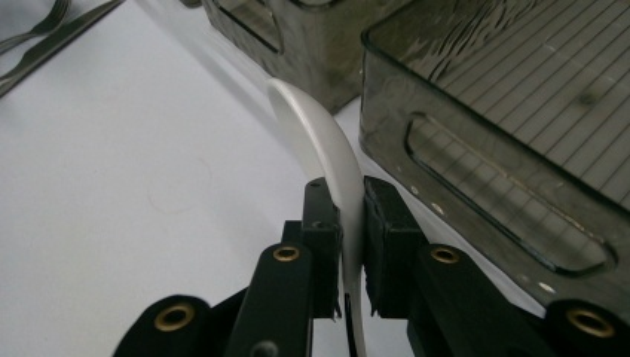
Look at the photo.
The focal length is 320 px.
Operator: Give the depth of the spot at (434, 240) relative to the camera.
[1] 0.233 meters
[2] 0.166 meters
[3] 0.118 meters
Robot: 2
Operator: How far from the camera would you say the spot at (195, 168) is?
[1] 0.200 meters
[2] 0.693 meters
[3] 0.372 meters
[4] 1.289 meters
Robot: 1
Operator: How far do you reckon the spot at (48, 258) is from the spot at (286, 49)?
[1] 0.384 meters
[2] 0.179 meters
[3] 0.083 meters
Robot: 2
Operator: depth of the spot at (535, 258)
[1] 0.127 meters
[2] 0.062 meters
Robot: 1
Operator: please estimate depth for the spot at (76, 115)
[1] 0.232 meters
[2] 0.134 meters
[3] 0.077 meters
Robot: 1
Operator: What distance is the spot at (48, 258) from the camera at?
[1] 0.180 meters
[2] 0.392 meters
Robot: 1
Operator: From this vantage point, how far off is the spot at (428, 46)?
[1] 0.793 meters
[2] 1.674 meters
[3] 0.178 meters
[4] 0.375 meters
Robot: 3
